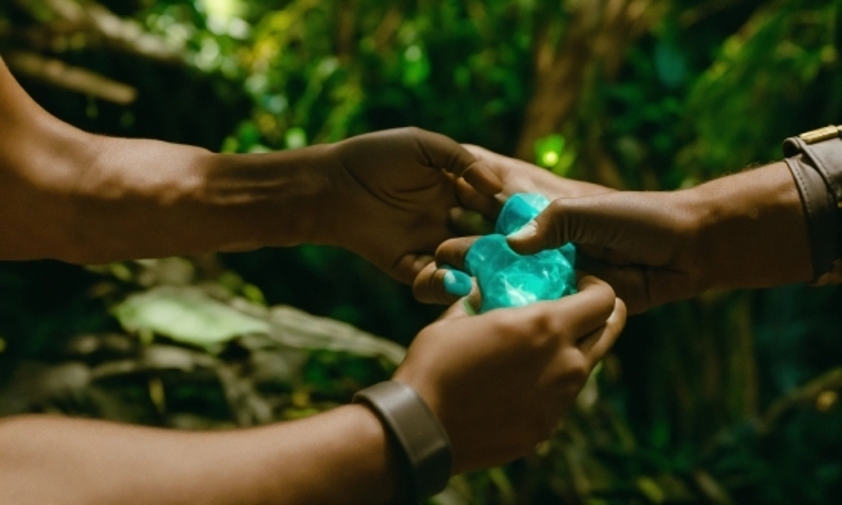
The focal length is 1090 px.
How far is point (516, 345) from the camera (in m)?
0.654
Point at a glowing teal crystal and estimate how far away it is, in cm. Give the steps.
Pixel: (519, 268)
Endpoints: (509, 199), (527, 303)
Apparent size = √((527 - 509)² + (303 - 199)²) = 106 px
Physical size ≈ 7.5 cm
Distance from the camera = focal length · physical size / apparent size = 1090 · 7.5 / 106 = 77.1 cm
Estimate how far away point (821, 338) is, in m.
1.379
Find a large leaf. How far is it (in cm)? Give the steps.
Pixel: (242, 320)
Endpoints: (117, 308), (401, 348)
Apparent size = √((401 - 117)² + (348 - 308)²) = 287 px
Physical size ≈ 27.1 cm
Distance from the camera = focal length · physical size / apparent size = 1090 · 27.1 / 287 = 102.9 cm
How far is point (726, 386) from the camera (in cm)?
127.6
